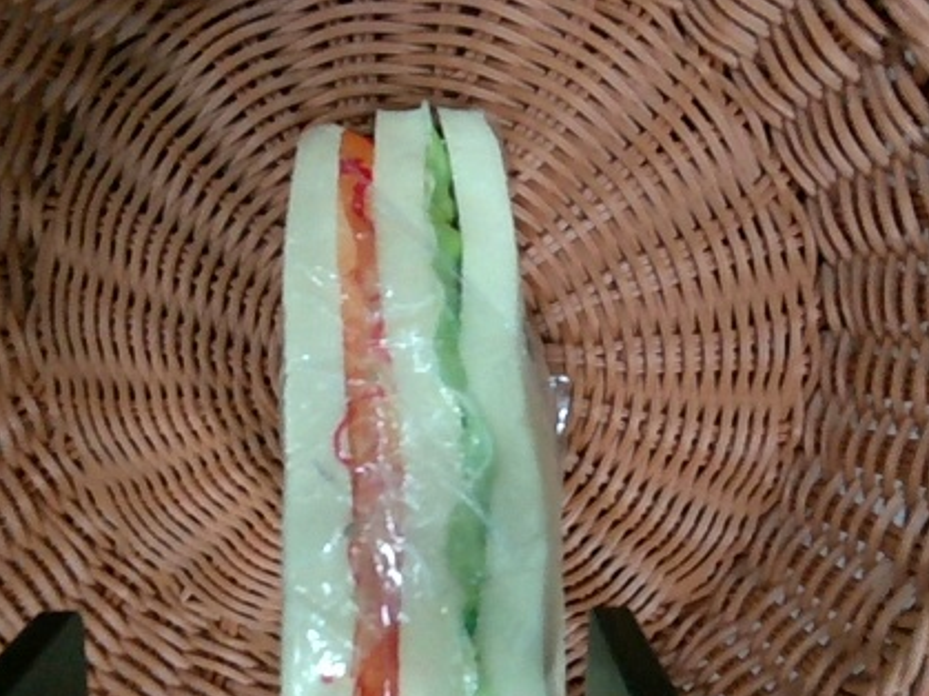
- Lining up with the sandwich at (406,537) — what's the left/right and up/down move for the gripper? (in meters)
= 0.003 right and 0.022 up
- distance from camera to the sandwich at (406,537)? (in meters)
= 0.149
